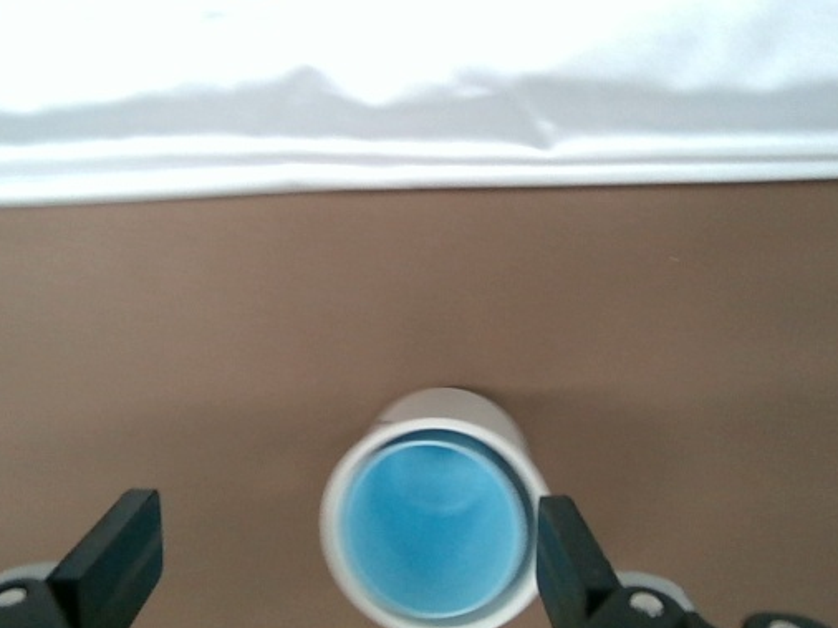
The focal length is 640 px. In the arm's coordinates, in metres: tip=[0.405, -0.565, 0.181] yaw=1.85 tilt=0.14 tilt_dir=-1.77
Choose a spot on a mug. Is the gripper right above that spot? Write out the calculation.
Mug: pixel (428, 411)
Where the gripper would land: (397, 426)
Offset right in the picture ≈ 0.011 m
Offset up in the picture ≈ 0.001 m
Picture right, in the arm's axes = (cos(yaw), sin(yaw)) = (cos(1.85), sin(1.85)) = (-0.276, 0.961)
Picture up, in the arm's axes = (-sin(yaw), cos(yaw)) = (-0.961, -0.276)
Move = offset right × picture right + offset up × picture up = 0.011 × (-0.276, 0.961) + 0.001 × (-0.961, -0.276) = (-0.004, 0.010) m
New position = tip + move = (0.405, -0.565) + (-0.004, 0.010) = (0.401, -0.555) m
Distance to move = √((-0.004)² + 0.010²) = 0.011 m
Lined up (within 0.02 m)? 0.011 < 0.02, so yes
